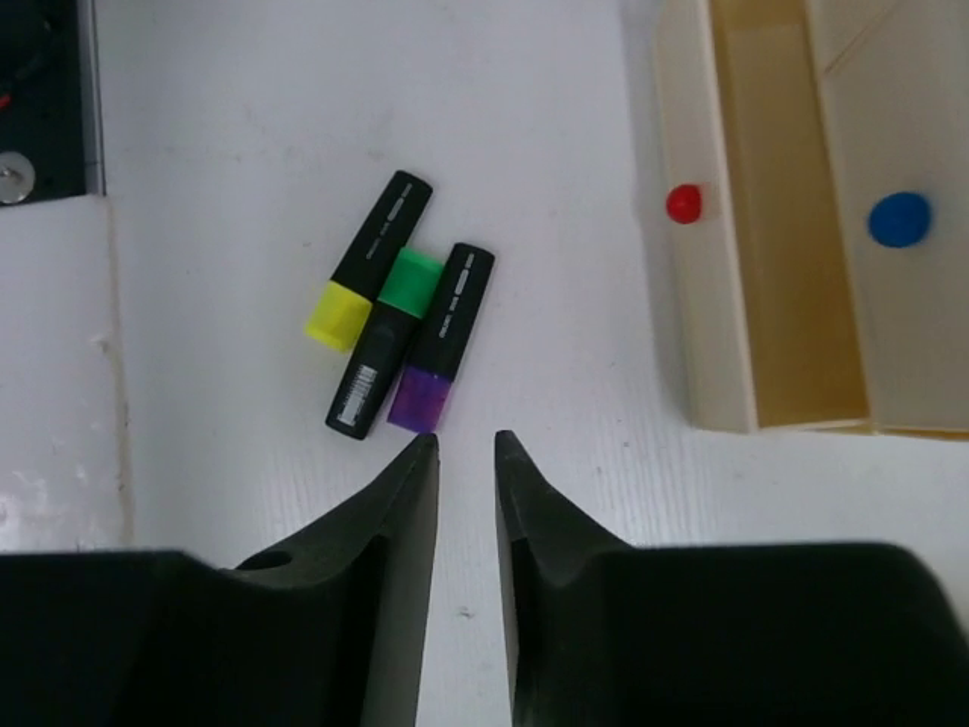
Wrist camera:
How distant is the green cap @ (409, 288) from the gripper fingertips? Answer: I estimate 17.9 cm.
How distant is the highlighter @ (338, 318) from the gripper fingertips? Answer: I estimate 18.7 cm.
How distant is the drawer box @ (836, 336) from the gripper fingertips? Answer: I estimate 25.2 cm.
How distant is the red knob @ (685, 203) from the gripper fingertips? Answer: I estimate 19.2 cm.
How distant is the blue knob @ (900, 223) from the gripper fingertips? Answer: I estimate 16.7 cm.
